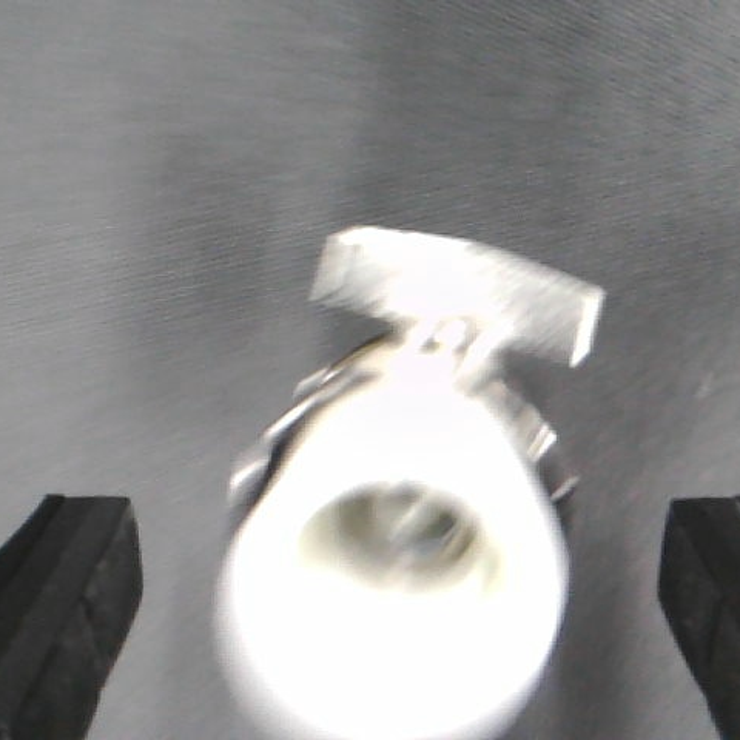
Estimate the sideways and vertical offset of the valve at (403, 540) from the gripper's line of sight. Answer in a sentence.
Move the gripper 0.001 metres to the right and 0.038 metres down.
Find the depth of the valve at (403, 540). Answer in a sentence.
The valve at (403, 540) sits about 0.183 metres away.
